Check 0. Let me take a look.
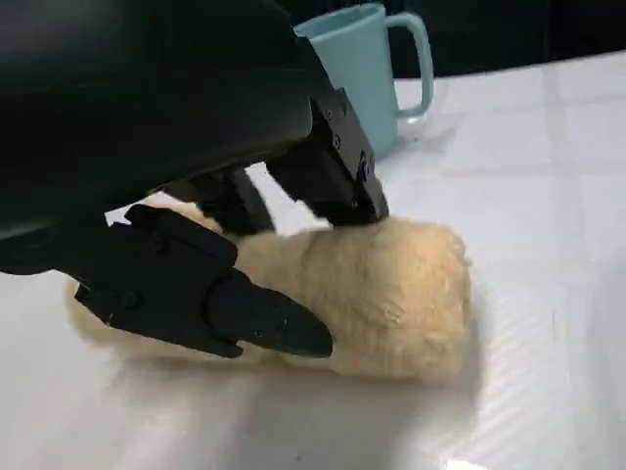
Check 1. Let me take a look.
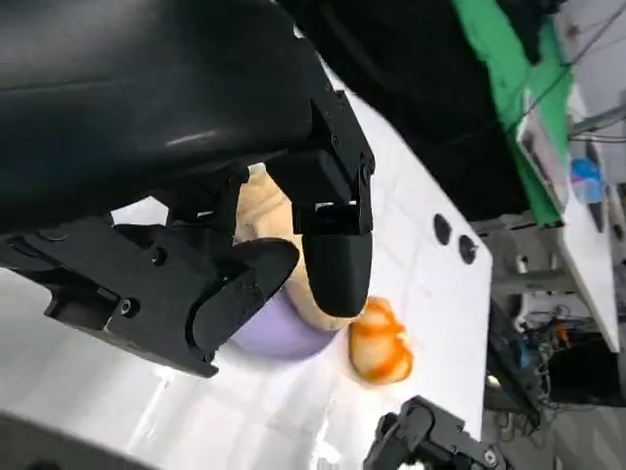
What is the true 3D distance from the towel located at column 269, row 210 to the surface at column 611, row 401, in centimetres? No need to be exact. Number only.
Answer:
232
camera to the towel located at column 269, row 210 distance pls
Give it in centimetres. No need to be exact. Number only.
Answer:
35
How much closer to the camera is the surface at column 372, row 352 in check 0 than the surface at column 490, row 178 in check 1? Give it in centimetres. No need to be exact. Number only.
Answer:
83
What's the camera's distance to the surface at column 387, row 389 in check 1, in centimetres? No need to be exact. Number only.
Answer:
49
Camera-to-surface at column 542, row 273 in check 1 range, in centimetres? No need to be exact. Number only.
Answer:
121
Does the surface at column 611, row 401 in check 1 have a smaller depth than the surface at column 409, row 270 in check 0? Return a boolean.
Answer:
False
